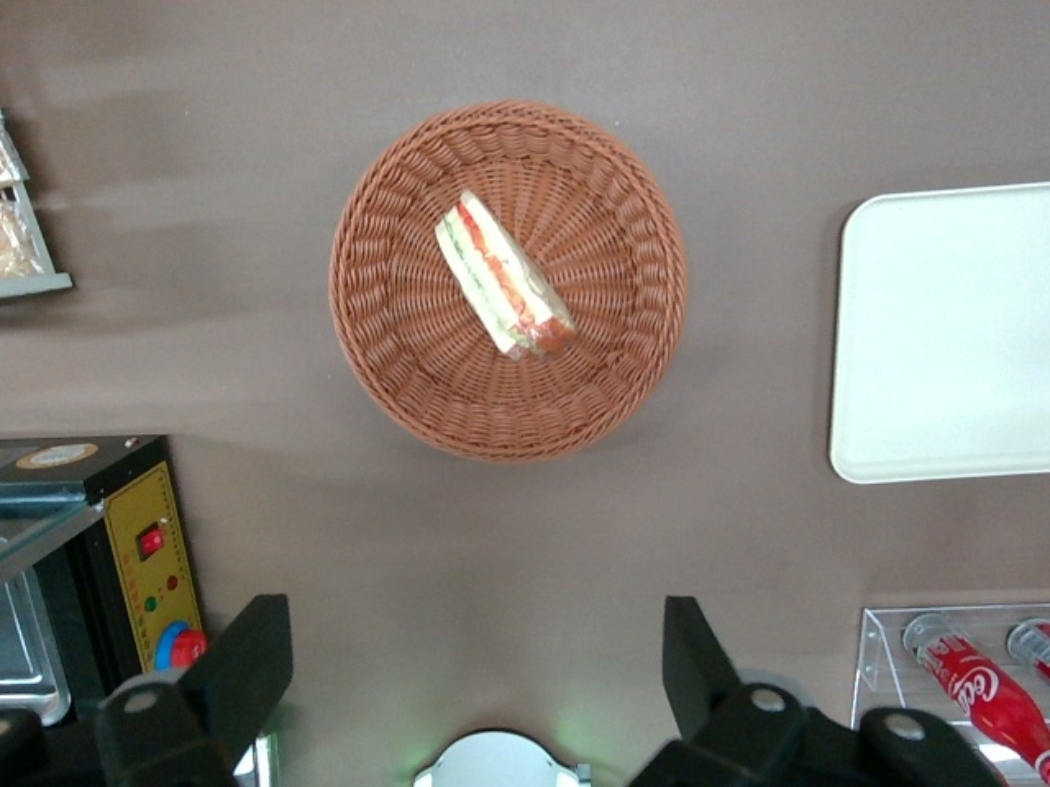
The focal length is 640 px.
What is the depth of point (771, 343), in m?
0.581
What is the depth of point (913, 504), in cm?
62.1
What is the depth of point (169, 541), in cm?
61.5
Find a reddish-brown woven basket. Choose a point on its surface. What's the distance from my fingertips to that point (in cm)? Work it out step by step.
Where the fingertips would meet: pixel (482, 605), depth: about 16.3 cm
Reddish-brown woven basket: pixel (560, 181), depth: about 53.4 cm
Ahead = object depth - fingertip depth = 53.4 - 16.3 = 37.1 cm
Right of the fingertips: about 3.8 cm
Down from the fingertips: about -23.8 cm
Straight-line distance = sqrt(ahead^2 + right^2 + down^2) = sqrt(37.1^2 + 3.8^2 + (-23.8)^2) = 44.2 cm
